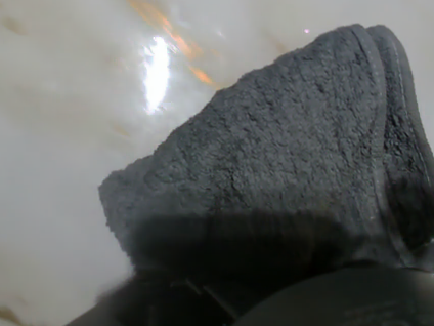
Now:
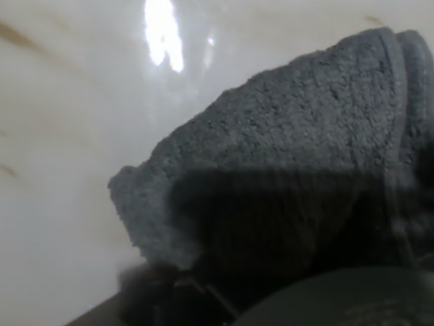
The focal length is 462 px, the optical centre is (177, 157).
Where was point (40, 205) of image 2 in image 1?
out of view
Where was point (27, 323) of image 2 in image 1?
out of view
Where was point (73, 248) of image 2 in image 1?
out of view
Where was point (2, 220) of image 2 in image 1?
out of view
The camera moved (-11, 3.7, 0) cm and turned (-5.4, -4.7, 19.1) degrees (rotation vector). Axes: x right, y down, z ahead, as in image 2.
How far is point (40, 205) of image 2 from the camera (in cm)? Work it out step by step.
Match in image 1: out of view, so can't triangulate
Depth by eye ≈ 23.3 cm
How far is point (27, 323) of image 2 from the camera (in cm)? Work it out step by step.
Match in image 1: out of view, so can't triangulate
Depth by eye ≈ 24.2 cm
